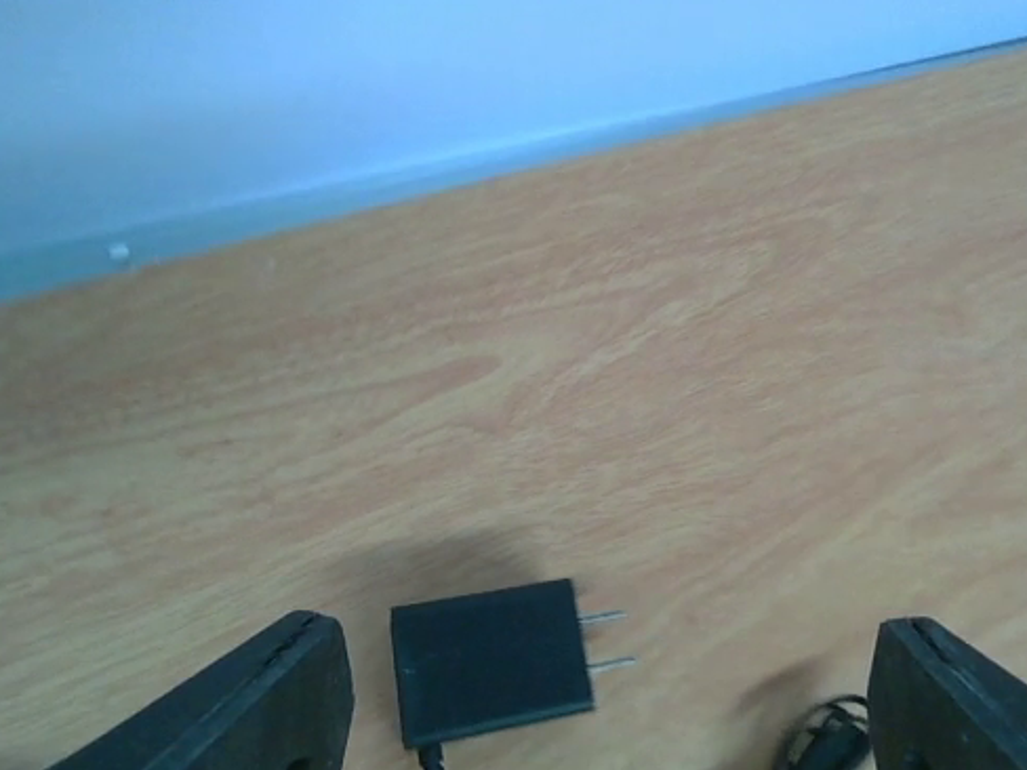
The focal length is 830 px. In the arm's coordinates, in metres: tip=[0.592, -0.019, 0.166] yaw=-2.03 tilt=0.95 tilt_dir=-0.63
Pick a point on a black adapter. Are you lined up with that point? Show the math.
Black adapter: pixel (489, 661)
Spot straight below the gripper: (495, 729)
Gap right in the image ≈ -0.004 m
Gap up in the image ≈ 0.016 m
Image right, in the arm's axes = (cos(yaw), sin(yaw)) = (cos(-2.03), sin(-2.03)) = (-0.443, -0.896)
Image up, in the arm's axes = (-sin(yaw), cos(yaw)) = (0.896, -0.443)
Move = gap right · image right + gap up · image up = -0.004 · (-0.443, -0.896) + 0.016 · (0.896, -0.443) = (0.016, -0.004) m
Target = tip + move = (0.592, -0.019) + (0.016, -0.004) = (0.608, -0.023) m
Length of the move = √(0.016² + (-0.004)²) = 0.016 m
Lined up (within 0.02 m)? 0.016 < 0.02, so yes
